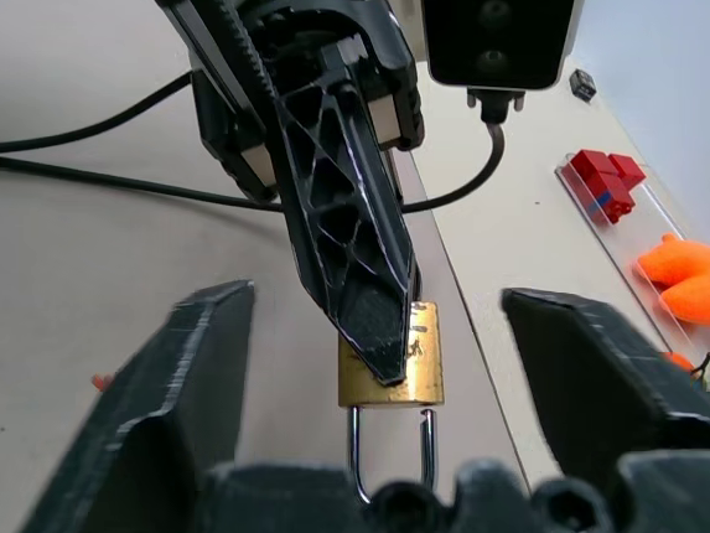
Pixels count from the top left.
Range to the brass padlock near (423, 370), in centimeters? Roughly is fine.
Around 11 centimeters.
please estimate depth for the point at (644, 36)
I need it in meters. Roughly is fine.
Around 0.64 meters.
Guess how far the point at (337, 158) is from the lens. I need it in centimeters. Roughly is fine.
Around 12 centimeters.
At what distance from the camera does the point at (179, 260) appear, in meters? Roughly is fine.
Around 0.25 meters.
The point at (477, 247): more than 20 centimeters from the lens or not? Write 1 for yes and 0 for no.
1
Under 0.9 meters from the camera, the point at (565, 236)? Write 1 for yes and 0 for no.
1
